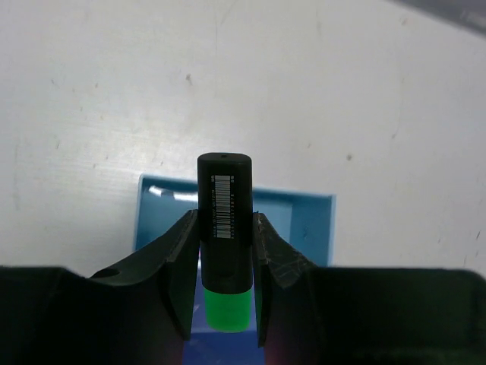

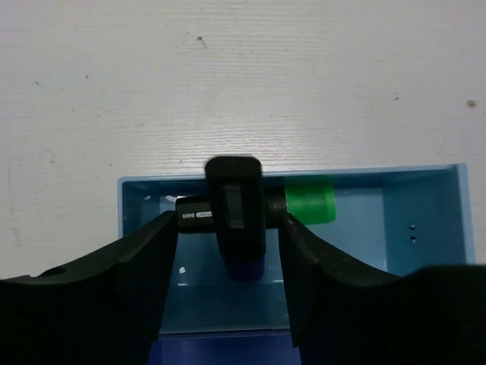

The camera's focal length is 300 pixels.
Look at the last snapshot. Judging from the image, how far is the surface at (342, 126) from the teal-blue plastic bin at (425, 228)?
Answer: 0.090 meters
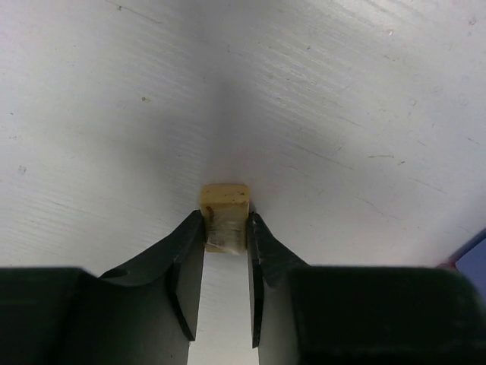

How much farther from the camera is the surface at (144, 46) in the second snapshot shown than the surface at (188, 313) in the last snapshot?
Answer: 0.122 meters
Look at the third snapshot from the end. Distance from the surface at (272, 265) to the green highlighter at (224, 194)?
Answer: 0.056 meters
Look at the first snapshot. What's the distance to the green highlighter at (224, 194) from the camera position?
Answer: 0.132 meters
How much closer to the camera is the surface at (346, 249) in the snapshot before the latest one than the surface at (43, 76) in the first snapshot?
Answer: 0.058 meters
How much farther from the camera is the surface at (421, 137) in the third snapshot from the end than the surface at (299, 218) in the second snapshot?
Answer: 0.194 meters
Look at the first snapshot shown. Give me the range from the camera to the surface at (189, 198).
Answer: 0.305 meters
